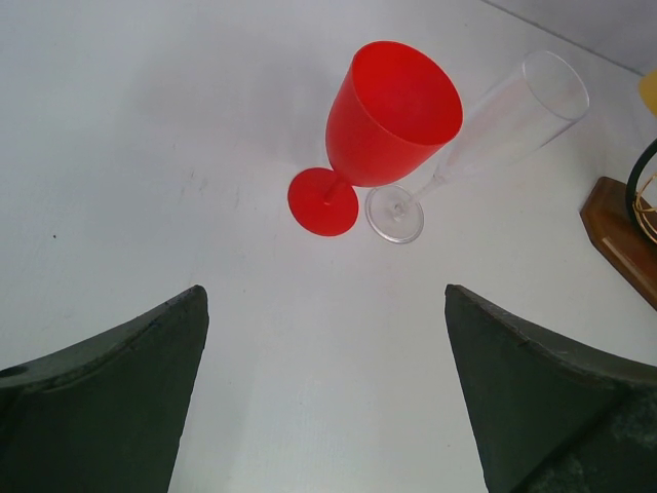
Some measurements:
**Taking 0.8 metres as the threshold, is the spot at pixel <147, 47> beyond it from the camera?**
No

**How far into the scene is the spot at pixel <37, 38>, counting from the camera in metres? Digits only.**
0.358

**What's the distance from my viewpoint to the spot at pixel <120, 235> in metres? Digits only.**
0.329

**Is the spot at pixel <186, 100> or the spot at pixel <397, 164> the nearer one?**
spot at pixel <397, 164>

